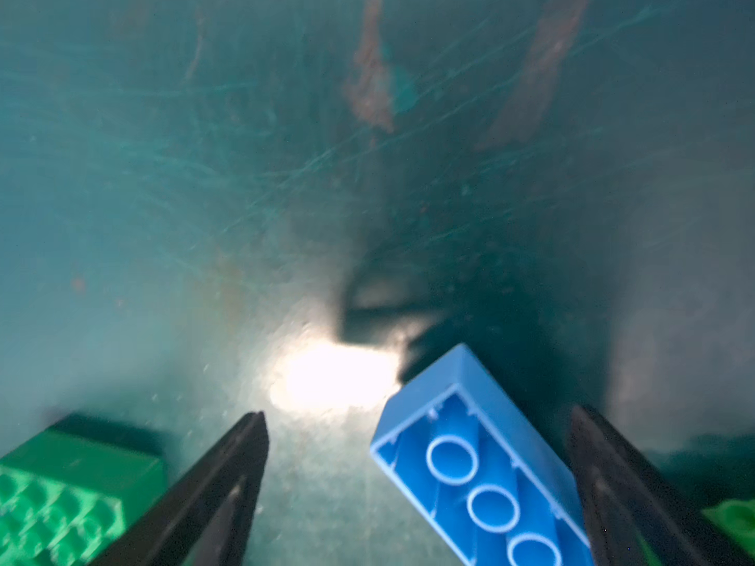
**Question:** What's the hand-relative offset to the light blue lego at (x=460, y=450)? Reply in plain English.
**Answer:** The TCP reaches the light blue lego at (x=460, y=450) after a tool-frame translation of 1.6 cm to the right, 0.2 cm down and 0.3 cm back.

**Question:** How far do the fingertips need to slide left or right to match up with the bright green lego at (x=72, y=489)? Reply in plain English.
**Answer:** To be in line with the bright green lego at (x=72, y=489), the fingertips should slide 12.1 cm to the left.

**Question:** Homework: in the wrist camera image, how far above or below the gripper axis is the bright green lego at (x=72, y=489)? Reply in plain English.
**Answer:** In the tool frame, the up-or-down offset from the tool line to the bright green lego at (x=72, y=489) is 4.9 cm down.

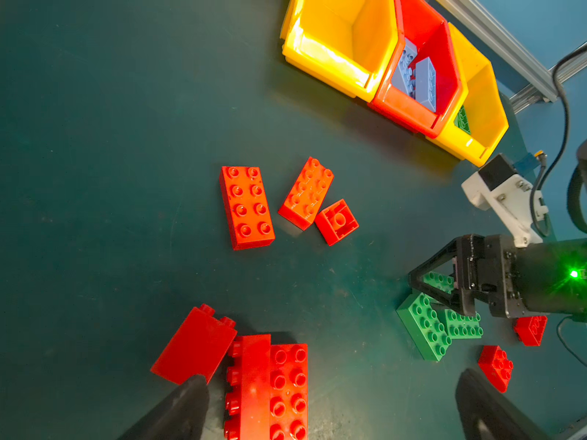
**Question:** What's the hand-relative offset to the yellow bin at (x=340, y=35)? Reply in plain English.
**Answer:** The TCP reaches the yellow bin at (x=340, y=35) after a tool-frame translation of 2.1 cm to the right, 17.2 cm up and 38.3 cm forward.

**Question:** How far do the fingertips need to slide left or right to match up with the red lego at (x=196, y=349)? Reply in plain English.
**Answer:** To be in line with the red lego at (x=196, y=349), the fingertips should slide 8.0 cm to the left.

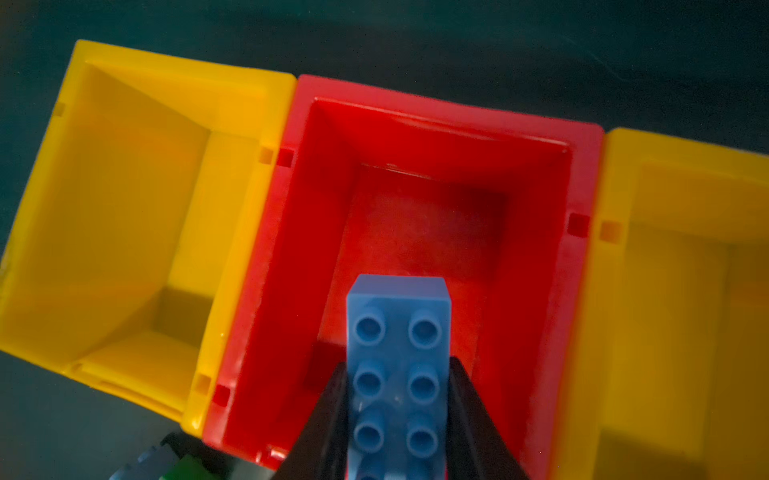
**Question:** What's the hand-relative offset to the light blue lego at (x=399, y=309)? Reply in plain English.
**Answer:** The TCP reaches the light blue lego at (x=399, y=309) after a tool-frame translation of 0.5 cm to the right, 3.2 cm up and 0.3 cm back.

